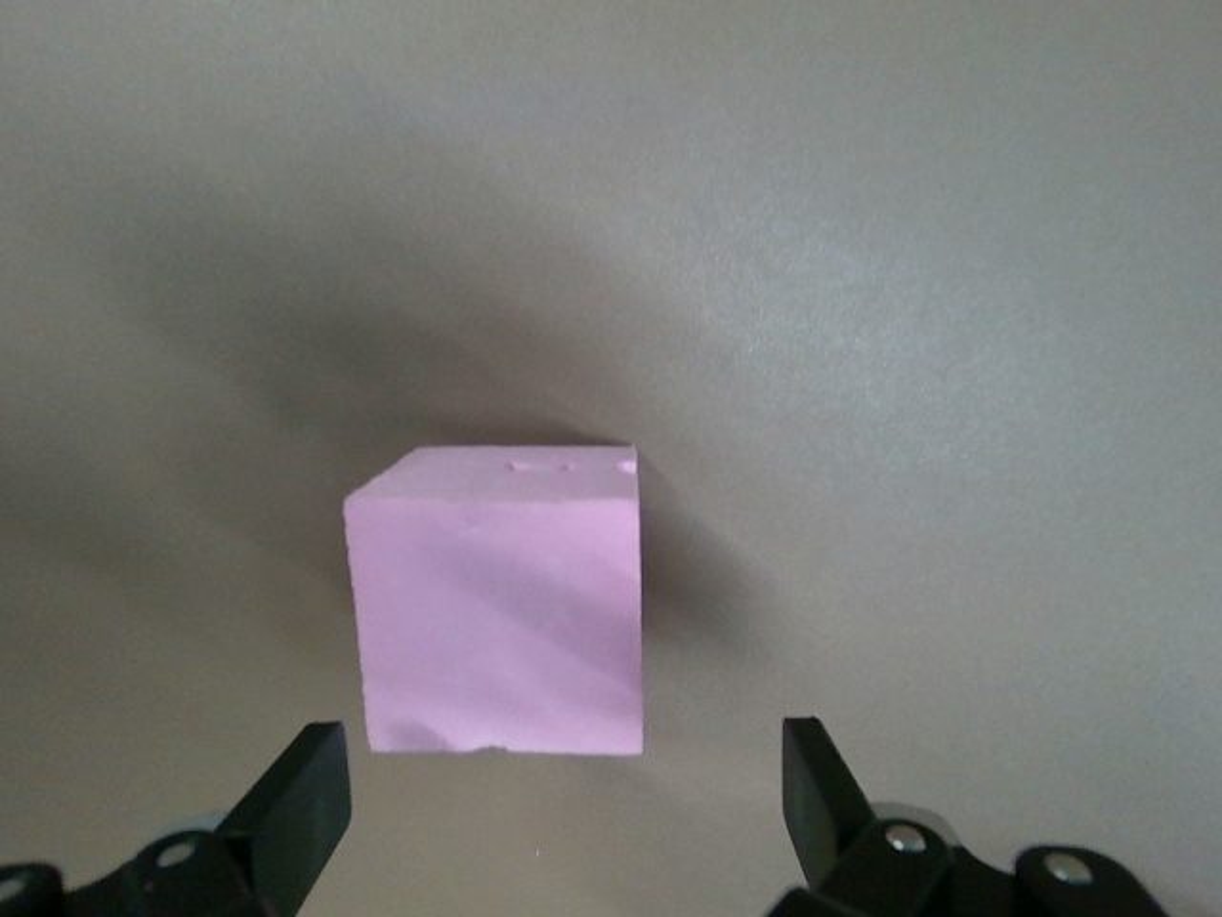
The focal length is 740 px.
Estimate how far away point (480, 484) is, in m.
0.161
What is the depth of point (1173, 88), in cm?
18.2
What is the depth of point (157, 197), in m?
0.197
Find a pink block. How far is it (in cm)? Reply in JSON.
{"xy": [493, 554], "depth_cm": 15.0}
